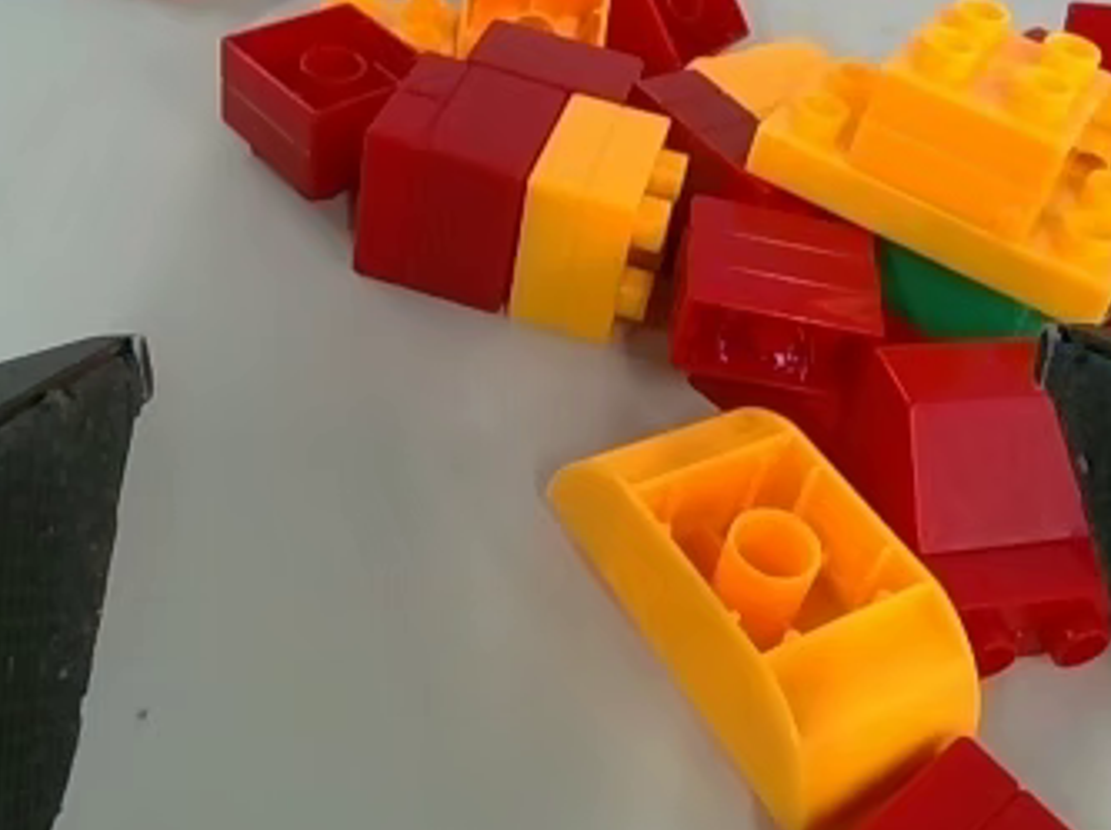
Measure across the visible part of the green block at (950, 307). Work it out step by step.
True size: about 2.2 cm
Opposite edges: (881, 274), (1010, 336)
Size in pixels = sqrt((1010 - 881)^2 + (336 - 274)^2) = 143 px
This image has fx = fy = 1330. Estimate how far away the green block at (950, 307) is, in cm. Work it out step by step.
Depth = focal length * true size / size in pixels = 1330 * 2.2 / 143 = 20.5 cm
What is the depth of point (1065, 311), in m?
0.197
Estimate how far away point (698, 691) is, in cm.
16.8
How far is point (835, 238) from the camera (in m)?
0.210
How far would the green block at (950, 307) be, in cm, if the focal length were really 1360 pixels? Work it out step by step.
Depth = focal length * true size / size in pixels = 1360 * 2.2 / 143 = 20.9 cm
